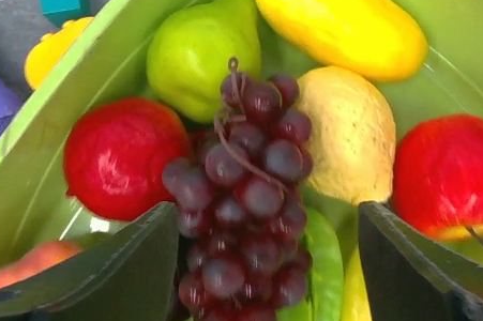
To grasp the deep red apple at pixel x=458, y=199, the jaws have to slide right.
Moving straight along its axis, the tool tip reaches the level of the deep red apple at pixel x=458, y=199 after 6.3 centimeters.
